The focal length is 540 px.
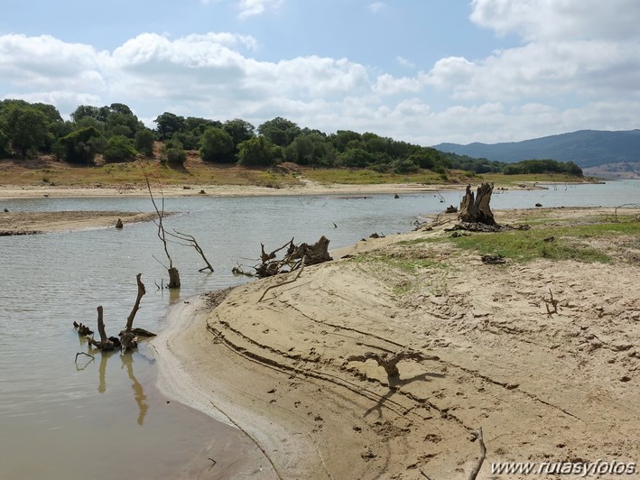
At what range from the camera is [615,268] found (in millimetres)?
8468

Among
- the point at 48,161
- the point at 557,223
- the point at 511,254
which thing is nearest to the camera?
the point at 511,254

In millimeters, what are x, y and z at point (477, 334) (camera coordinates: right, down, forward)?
(2144, 1280, 7274)

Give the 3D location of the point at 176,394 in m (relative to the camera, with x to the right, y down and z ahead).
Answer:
(-2.07, 2.23, 7.74)

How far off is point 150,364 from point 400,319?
4234 millimetres

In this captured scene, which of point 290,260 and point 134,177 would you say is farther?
point 134,177

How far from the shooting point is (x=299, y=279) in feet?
37.8

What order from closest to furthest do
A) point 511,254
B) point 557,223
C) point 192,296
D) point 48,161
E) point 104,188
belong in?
point 511,254, point 192,296, point 557,223, point 104,188, point 48,161

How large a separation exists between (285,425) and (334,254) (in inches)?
434

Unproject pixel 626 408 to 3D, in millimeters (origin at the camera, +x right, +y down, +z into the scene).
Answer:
(3055, 1676, 5329)

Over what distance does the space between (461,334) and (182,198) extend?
148 feet

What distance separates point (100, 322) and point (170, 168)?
190 ft

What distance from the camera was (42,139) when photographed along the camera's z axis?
6568cm

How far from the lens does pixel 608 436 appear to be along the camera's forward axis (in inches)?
197

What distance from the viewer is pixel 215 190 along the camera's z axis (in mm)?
56476

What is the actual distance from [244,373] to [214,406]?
96 cm

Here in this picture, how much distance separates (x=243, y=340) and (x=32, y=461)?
3.72 meters

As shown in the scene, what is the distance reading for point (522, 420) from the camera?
5.50m

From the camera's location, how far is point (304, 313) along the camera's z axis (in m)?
9.43

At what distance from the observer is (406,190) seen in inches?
2521

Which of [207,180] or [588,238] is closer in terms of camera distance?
[588,238]

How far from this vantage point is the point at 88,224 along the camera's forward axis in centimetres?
2846
